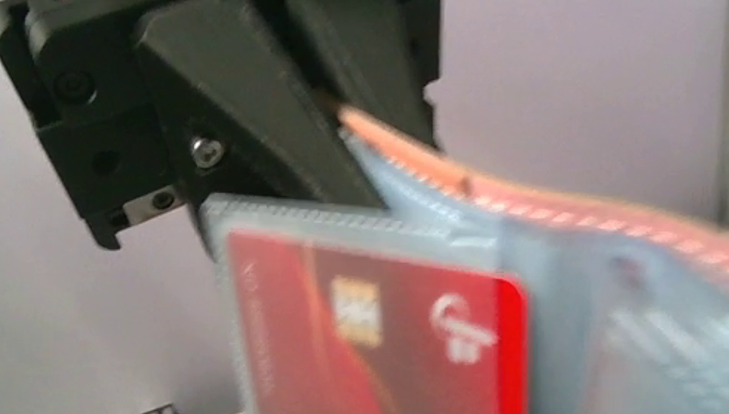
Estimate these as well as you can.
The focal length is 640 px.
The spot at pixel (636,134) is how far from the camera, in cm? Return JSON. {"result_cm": 72.6}
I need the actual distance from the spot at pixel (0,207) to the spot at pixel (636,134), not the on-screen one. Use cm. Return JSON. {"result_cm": 66.5}
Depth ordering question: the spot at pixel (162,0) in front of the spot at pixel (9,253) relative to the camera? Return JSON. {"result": true}
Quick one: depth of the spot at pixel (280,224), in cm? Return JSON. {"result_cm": 10.6}
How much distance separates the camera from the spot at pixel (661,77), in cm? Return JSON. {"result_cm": 70.3}
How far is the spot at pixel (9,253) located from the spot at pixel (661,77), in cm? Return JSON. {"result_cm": 69.7}
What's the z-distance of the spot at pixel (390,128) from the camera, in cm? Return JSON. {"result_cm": 11.4}
